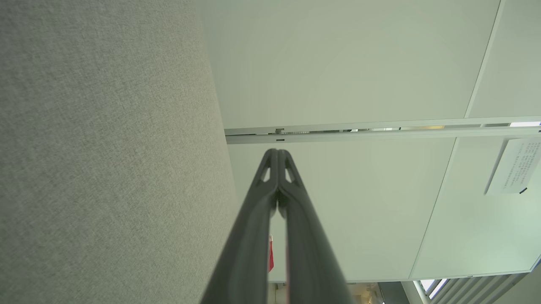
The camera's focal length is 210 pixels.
Input: How far is the spot at (441,12) from me, looking through this camera? A rough figure will do. Spell it out.
Output: sixty-two centimetres
Input: Say how far the spot at (441,12) is from the spot at (209,221). A rough figure will do. Spell it out.
Output: eighty-nine centimetres
Input: depth of the spot at (141,215)
A rough figure will do. Spell it out.
Output: twenty centimetres
Input: Answer this for the image: the spot at (351,119) closer to the camera than the spot at (209,221)?
Output: no
Input: how far away is the spot at (488,225) from the camera in this shot
A rough figure will do. Spell it out.
Output: ninety-four centimetres
Input: Compute the depth of the spot at (198,98) in camera coordinates. A rough figure will do. Spell it out.
Output: thirty-three centimetres
Input: Report the depth value at the spot at (422,47). A rough figure will do. Spell it out.
Output: sixty-seven centimetres
Input: Report the point-to-point distance between the spot at (141,215) and the spot at (351,119). A rough figure will do. Spell it out.
Output: seventy-six centimetres
